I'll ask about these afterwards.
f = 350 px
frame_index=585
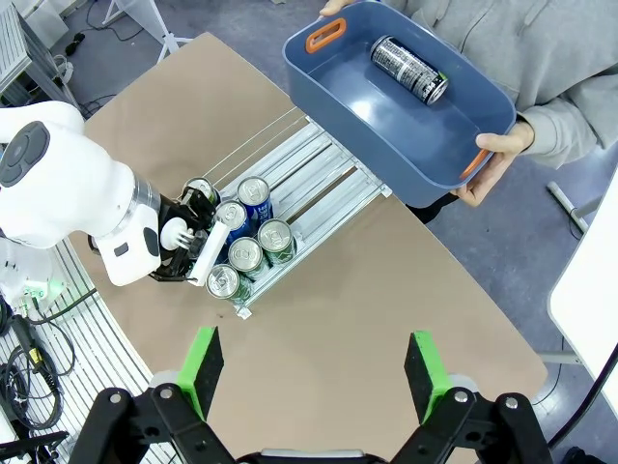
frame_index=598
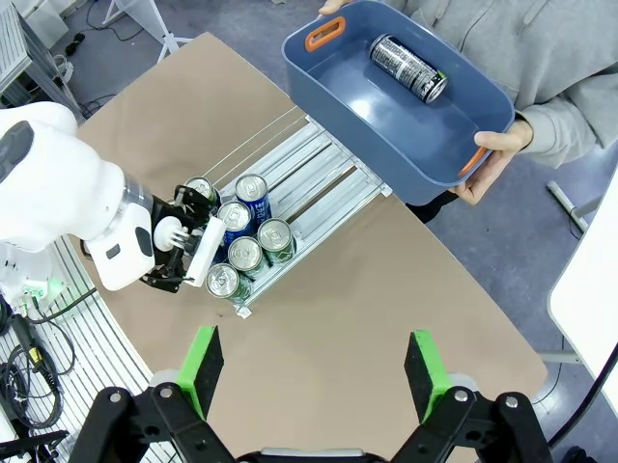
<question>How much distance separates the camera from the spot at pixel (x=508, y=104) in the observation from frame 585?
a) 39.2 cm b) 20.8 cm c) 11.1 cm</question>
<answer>a</answer>
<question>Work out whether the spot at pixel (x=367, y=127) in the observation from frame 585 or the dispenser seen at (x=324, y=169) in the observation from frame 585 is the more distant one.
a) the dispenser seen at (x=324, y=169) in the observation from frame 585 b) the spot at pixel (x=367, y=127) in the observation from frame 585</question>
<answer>a</answer>
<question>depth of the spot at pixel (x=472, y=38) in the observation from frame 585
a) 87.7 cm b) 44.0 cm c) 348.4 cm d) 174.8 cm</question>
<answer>b</answer>
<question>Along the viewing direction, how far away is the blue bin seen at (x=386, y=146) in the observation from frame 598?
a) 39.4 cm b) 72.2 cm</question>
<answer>a</answer>
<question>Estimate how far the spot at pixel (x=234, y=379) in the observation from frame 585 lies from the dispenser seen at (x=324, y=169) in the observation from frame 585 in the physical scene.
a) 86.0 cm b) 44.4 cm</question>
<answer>b</answer>
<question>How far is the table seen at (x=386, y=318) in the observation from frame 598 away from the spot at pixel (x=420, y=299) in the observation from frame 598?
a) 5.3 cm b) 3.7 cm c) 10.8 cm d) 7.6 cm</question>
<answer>d</answer>
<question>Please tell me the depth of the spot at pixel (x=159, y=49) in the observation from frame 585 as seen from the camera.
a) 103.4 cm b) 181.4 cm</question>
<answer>b</answer>
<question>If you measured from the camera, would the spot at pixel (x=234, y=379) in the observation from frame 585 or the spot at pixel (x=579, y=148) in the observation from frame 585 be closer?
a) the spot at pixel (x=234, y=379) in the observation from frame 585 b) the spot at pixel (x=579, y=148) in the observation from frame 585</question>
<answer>b</answer>
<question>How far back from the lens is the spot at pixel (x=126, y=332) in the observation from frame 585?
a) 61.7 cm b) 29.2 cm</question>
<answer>a</answer>
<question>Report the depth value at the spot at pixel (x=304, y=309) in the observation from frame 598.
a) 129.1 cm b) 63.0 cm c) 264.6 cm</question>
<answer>b</answer>
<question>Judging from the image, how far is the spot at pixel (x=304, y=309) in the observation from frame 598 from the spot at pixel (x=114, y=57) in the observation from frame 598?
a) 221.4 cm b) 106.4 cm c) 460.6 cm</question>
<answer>a</answer>
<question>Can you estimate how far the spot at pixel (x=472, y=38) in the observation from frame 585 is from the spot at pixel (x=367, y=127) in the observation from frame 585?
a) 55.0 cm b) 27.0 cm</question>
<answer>b</answer>
